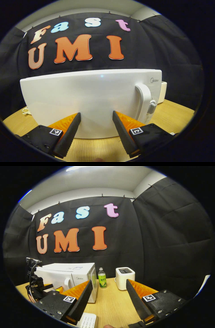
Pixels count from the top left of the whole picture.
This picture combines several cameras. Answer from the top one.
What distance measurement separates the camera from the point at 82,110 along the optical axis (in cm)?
13.4

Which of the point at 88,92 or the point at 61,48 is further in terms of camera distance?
the point at 61,48

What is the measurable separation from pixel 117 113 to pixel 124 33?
0.821m

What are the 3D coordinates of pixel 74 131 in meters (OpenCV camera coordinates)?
(-0.050, 0.095, 0.080)

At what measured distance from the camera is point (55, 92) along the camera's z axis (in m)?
0.120

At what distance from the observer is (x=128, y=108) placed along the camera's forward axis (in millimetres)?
156

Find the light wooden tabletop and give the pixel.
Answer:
[172, 114]

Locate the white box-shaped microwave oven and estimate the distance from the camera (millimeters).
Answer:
[90, 99], 138 millimeters

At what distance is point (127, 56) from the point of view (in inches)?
24.58

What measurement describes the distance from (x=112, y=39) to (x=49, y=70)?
0.708m

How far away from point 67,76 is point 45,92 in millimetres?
70

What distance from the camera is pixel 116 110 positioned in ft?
0.494

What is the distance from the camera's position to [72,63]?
56.8cm

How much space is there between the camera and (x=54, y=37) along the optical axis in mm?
476

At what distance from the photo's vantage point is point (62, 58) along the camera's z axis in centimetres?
53.3

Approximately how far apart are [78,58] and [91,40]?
0.235 meters

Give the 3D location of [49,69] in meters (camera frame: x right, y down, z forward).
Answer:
(-0.547, -0.136, 0.519)

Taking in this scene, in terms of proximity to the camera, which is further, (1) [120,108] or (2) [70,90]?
(1) [120,108]
